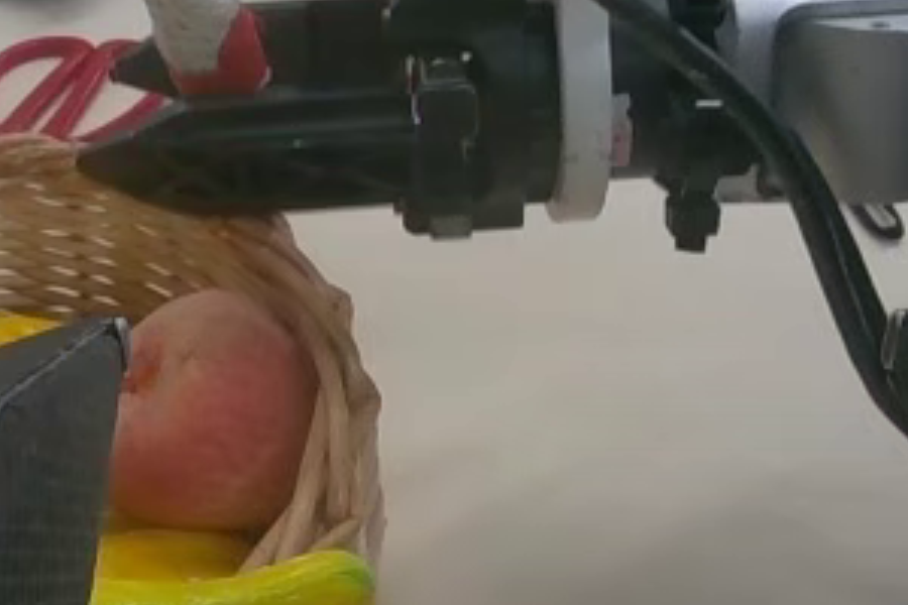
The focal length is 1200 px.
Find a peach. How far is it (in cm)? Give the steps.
Pixel: (216, 397)
Endpoints: (196, 526), (235, 294)
Apparent size = sqrt((235 - 196)**2 + (526 - 294)**2) = 235 px
Physical size ~ 5.9 cm
Distance from the camera = focal length * physical size / apparent size = 1200 * 5.9 / 235 = 30.1 cm
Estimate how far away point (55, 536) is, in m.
0.08
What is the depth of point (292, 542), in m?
0.23
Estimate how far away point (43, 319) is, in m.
0.36
